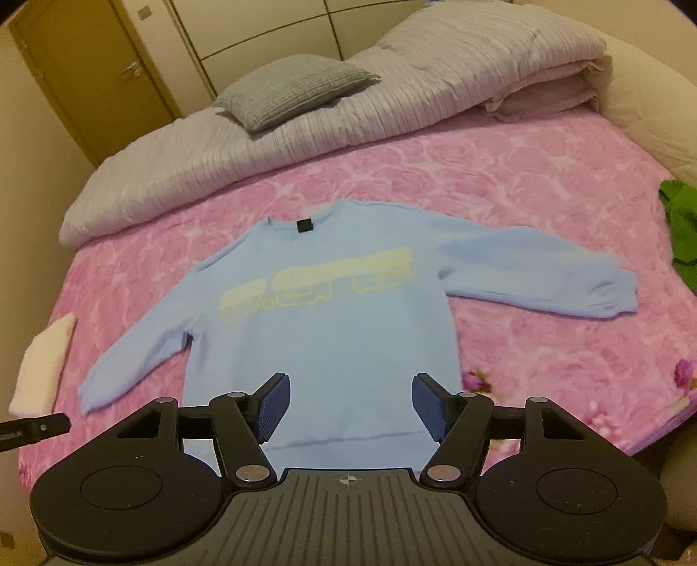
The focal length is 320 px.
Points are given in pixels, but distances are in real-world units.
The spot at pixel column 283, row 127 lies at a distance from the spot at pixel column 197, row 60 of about 136.0 centimetres.
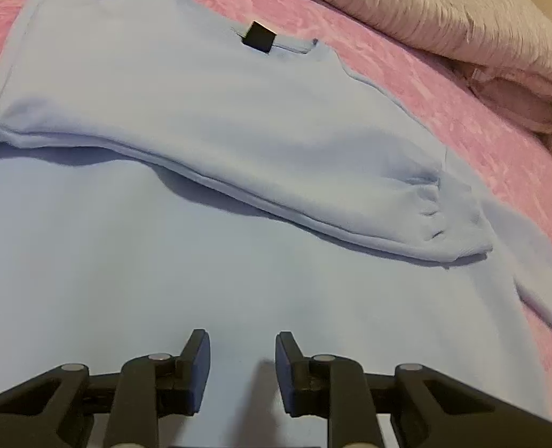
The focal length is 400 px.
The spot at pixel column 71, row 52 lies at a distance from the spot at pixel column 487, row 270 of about 37.0 centimetres.
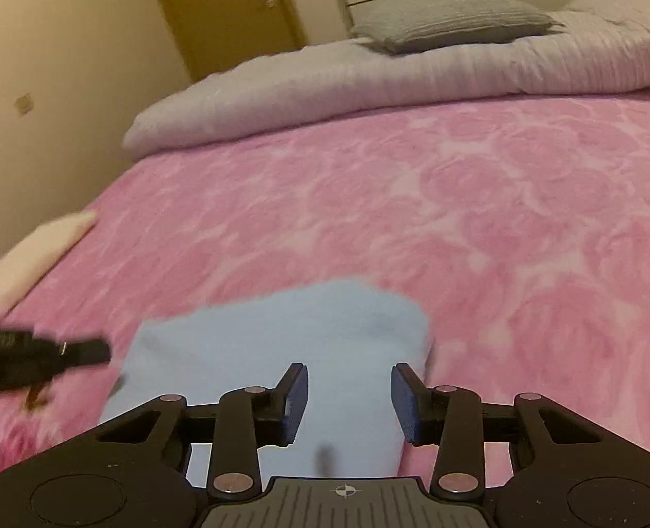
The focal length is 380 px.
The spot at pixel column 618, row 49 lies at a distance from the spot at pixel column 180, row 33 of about 224.6 centimetres.
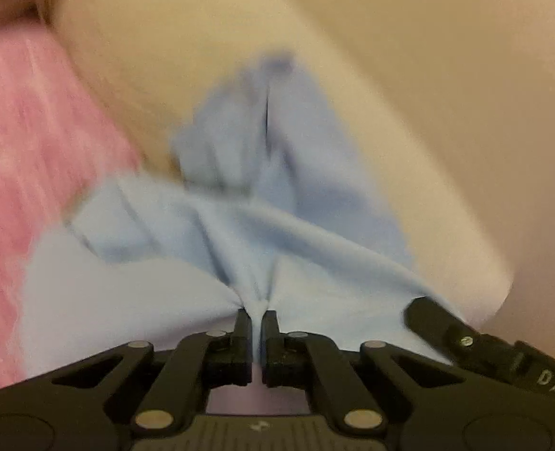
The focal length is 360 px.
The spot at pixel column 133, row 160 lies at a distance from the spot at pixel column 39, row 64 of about 25.3 centimetres.
